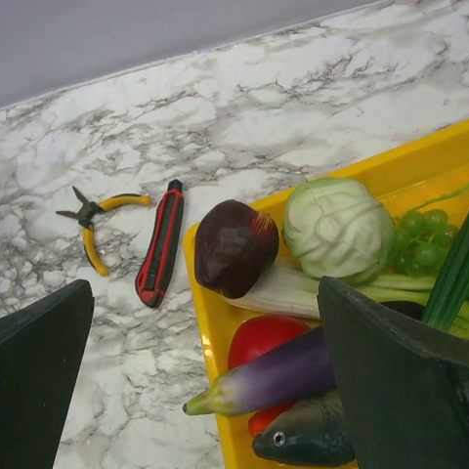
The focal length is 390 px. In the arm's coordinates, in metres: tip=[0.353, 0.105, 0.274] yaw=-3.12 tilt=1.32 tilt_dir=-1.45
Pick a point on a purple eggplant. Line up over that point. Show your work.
Purple eggplant: at (293, 371)
Where the gripper would land: (289, 345)
Gap right in the image ≈ 0.003 m
Gap up in the image ≈ -0.020 m
Image right, in the arm's axes = (cos(yaw), sin(yaw)) = (cos(-3.12), sin(-3.12)) = (-1.000, -0.022)
Image up, in the arm's axes = (-sin(yaw), cos(yaw)) = (0.022, -1.000)
Move = gap right × image right + gap up × image up = 0.003 × (-1.000, -0.022) + (-0.020) × (0.022, -1.000) = (-0.003, 0.020) m
Target = tip + move = (0.353, 0.105) + (-0.003, 0.020) = (0.350, 0.125) m
Length of the move = √((-0.003)² + 0.020²) = 0.02022 m
Lined up already (within 0.02 m)? 0.02022 ≥ 0.02, so no
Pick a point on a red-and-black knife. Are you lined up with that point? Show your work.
Red-and-black knife: at (152, 278)
Where the gripper would land: (289, 345)
Gap right in the image ≈ -0.166 m
Gap up in the image ≈ 0.096 m
Image right, in the arm's axes = (cos(yaw), sin(yaw)) = (cos(-3.12), sin(-3.12)) = (-1.000, -0.022)
Image up, in the arm's axes = (-sin(yaw), cos(yaw)) = (0.022, -1.000)
Move = gap right × image right + gap up × image up = -0.166 × (-1.000, -0.022) + 0.096 × (0.022, -1.000) = (0.168, -0.092) m
Target = tip + move = (0.353, 0.105) + (0.168, -0.092) = (0.521, 0.013) m
Length of the move = √(0.168² + (-0.092)²) = 0.192 m
Lined up (within 0.02 m)? 0.192 ≥ 0.02, so no
